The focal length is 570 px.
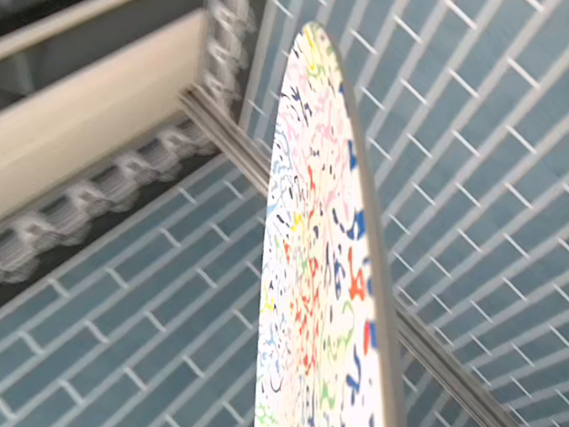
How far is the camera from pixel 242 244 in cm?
92.5

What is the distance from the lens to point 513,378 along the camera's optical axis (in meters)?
0.821

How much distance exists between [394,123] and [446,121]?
3.22 inches

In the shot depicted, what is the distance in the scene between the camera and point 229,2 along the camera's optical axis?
0.787 m

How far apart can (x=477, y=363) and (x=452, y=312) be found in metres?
0.099

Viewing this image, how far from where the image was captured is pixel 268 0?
731mm

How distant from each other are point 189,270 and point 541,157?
0.540 meters

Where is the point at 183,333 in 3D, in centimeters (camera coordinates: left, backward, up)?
(13.1, -85.7, -15.2)

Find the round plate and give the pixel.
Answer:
(313,328)

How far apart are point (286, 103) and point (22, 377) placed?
0.710m

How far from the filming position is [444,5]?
0.535m

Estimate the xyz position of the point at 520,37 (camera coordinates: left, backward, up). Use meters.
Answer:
(-0.224, -0.491, 0.154)

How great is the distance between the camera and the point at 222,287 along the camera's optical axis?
89.1 centimetres

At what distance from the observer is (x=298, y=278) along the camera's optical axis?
0.184 metres

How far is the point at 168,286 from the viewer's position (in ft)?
2.874
